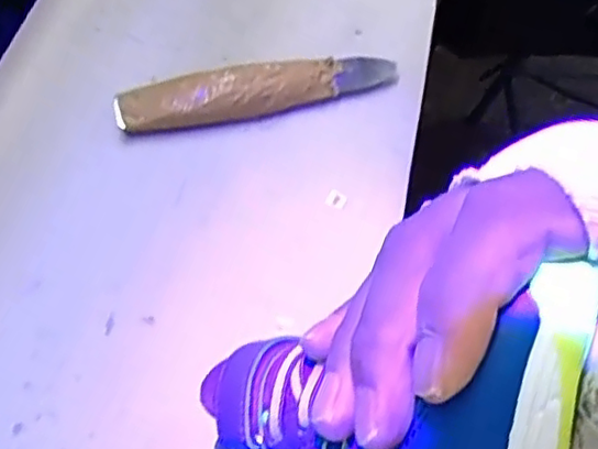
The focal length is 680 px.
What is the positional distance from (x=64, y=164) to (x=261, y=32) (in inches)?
6.10

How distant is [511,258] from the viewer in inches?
5.99

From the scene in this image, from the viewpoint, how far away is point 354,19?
0.452 m

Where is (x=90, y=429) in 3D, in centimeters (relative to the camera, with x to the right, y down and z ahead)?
(-9.4, 9.3, 30.8)

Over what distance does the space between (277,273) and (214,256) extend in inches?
1.34

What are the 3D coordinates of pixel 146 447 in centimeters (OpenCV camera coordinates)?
(-6.8, 10.0, 30.6)

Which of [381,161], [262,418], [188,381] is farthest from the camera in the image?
[381,161]

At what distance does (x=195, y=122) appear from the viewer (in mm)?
391

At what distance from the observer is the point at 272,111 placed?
1.294 feet

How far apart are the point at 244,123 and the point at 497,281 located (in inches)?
10.32

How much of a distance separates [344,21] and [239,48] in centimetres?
7.4

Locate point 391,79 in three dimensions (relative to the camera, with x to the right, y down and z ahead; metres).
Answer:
(0.057, -0.089, 0.418)

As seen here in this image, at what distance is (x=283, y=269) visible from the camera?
0.356 m

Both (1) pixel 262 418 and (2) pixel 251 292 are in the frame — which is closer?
(1) pixel 262 418

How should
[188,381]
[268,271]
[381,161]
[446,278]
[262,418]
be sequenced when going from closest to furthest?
[446,278]
[262,418]
[188,381]
[268,271]
[381,161]

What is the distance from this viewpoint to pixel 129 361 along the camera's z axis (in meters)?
0.325

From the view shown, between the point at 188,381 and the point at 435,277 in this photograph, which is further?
the point at 188,381

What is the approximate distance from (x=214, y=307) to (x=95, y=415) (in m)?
0.075

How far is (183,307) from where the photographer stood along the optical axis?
34.2 centimetres

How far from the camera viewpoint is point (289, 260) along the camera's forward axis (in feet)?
1.177

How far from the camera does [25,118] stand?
401mm

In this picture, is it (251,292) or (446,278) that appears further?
(251,292)

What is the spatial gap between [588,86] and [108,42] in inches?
44.75
